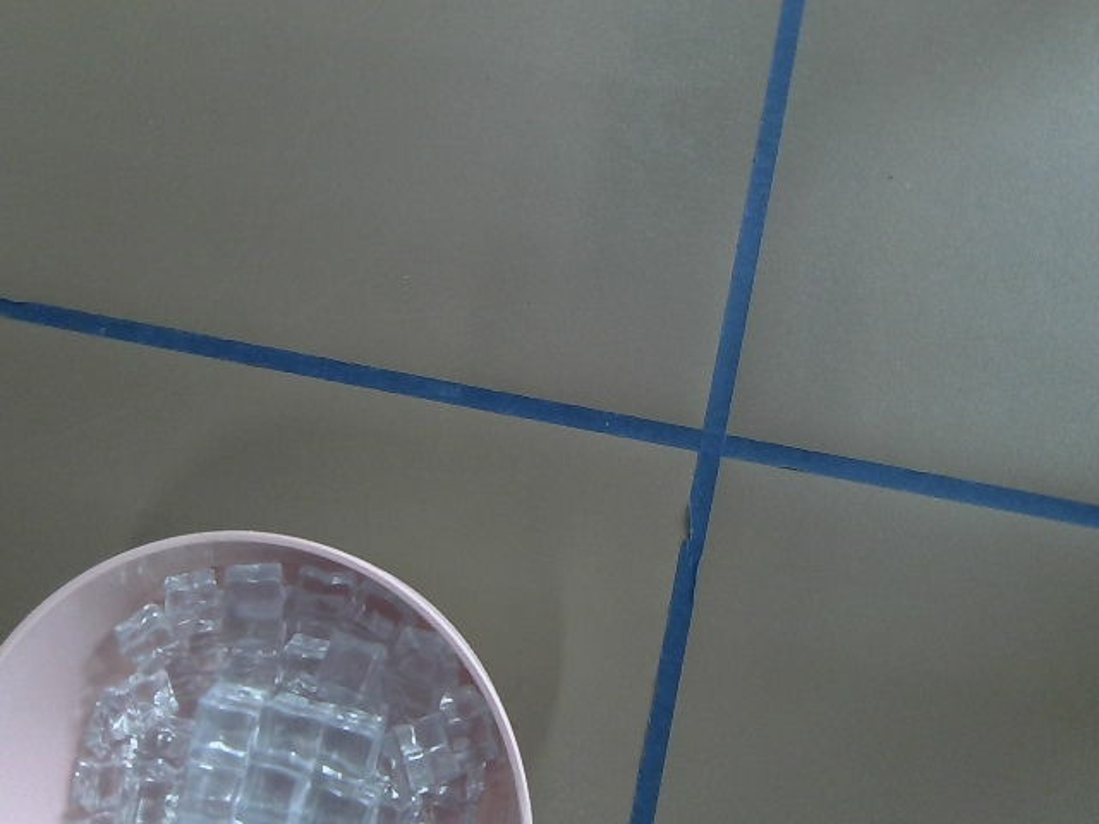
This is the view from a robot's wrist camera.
Input: how wide is the ice near (146, 639), more than 1 centimetre?
Output: Yes.
Input: What depth does the camera see the pink bowl at (cm)? Answer in a sentence.
Output: I'd say 29.2 centimetres.
